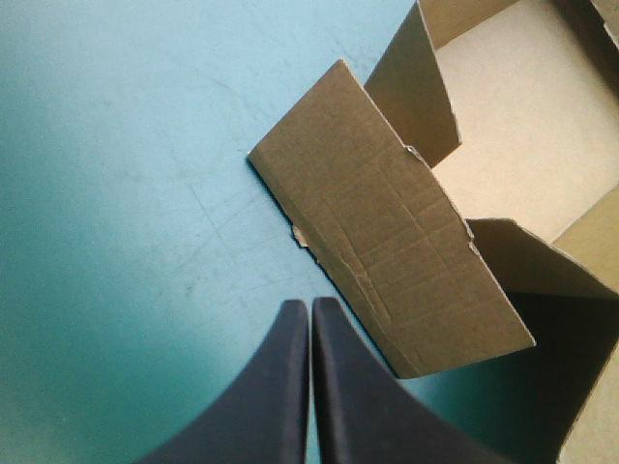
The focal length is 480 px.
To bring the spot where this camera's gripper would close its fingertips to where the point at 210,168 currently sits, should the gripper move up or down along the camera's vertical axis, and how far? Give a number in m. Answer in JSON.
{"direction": "up", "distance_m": 0.058}

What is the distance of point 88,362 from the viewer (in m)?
0.274

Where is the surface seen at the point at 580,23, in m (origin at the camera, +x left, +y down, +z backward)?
(-0.251, -0.169, -0.440)

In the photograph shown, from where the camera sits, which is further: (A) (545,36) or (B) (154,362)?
(A) (545,36)

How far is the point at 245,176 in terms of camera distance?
0.328m

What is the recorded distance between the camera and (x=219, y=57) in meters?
0.346

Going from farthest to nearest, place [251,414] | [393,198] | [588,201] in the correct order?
[588,201]
[393,198]
[251,414]

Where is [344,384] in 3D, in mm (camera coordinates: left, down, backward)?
(-6, 29, -78)

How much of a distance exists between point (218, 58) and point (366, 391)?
0.311 m

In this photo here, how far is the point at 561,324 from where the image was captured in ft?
1.148

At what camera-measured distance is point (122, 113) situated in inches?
12.56

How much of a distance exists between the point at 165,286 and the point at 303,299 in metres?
0.087

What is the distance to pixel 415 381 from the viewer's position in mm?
315

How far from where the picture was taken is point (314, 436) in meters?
0.291

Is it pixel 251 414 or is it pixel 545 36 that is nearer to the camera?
pixel 251 414

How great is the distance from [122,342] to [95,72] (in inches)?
7.00

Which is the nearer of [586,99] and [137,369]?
[137,369]

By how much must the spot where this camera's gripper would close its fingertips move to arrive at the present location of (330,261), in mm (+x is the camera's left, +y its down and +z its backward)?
(-14, 3, -191)

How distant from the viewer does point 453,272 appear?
0.833 feet

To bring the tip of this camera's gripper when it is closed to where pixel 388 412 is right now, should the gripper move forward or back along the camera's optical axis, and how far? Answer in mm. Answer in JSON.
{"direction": "back", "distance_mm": 50}

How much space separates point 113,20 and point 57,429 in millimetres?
261

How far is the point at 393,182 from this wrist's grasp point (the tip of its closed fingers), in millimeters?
149

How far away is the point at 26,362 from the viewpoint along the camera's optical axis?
266 millimetres

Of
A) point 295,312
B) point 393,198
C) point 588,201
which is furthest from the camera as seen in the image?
point 588,201

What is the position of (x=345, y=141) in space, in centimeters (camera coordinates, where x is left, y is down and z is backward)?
(-2.2, -3.7, -26.3)

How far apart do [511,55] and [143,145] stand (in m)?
0.309

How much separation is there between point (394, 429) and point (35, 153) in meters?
0.301
